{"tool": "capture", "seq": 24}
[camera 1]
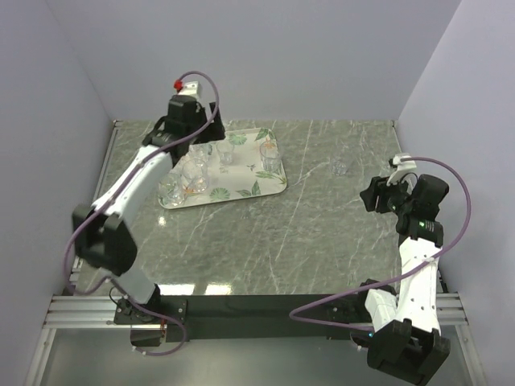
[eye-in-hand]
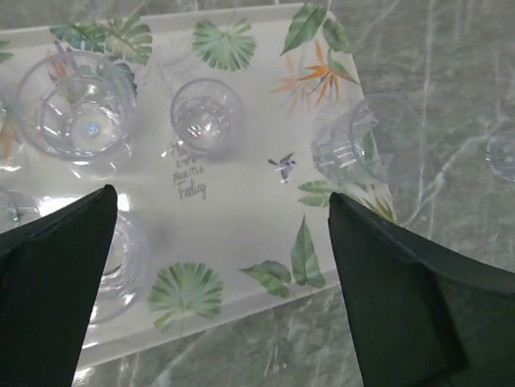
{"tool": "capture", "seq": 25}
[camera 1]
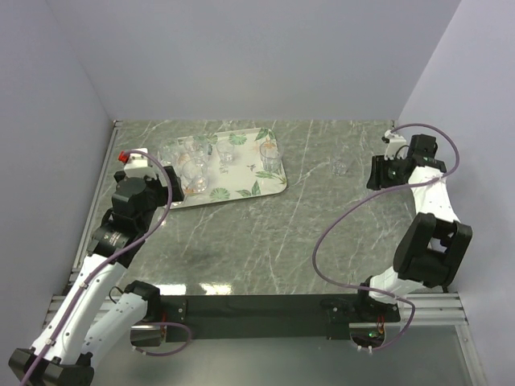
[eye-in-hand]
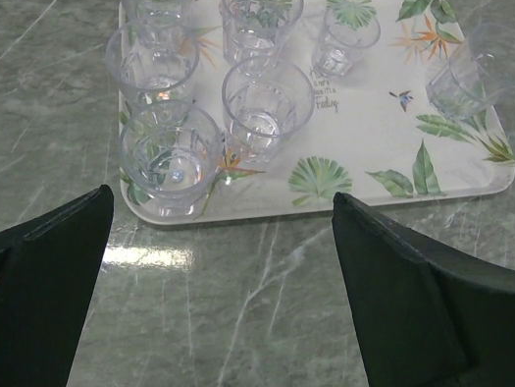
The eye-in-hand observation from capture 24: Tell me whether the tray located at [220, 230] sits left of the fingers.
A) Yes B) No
A)
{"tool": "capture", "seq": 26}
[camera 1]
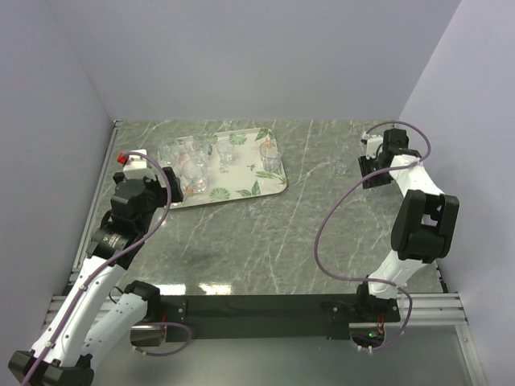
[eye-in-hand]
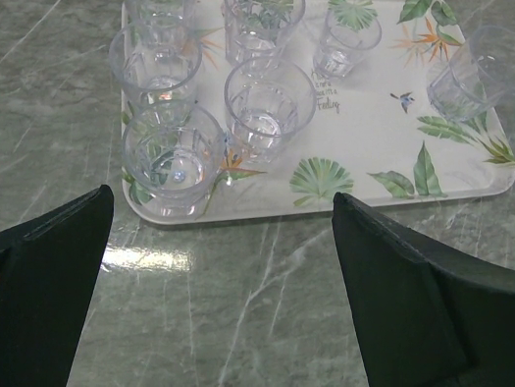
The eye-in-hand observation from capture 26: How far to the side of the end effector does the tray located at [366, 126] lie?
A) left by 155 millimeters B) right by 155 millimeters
B)
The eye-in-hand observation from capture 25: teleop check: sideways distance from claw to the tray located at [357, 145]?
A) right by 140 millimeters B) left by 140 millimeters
A)
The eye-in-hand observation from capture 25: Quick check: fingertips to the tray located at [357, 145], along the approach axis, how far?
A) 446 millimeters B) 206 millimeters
B)
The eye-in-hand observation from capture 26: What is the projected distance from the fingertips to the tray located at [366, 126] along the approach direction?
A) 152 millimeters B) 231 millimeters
B)
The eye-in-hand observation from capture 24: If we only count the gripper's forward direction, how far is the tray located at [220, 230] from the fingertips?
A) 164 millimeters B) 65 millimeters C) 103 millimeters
C)
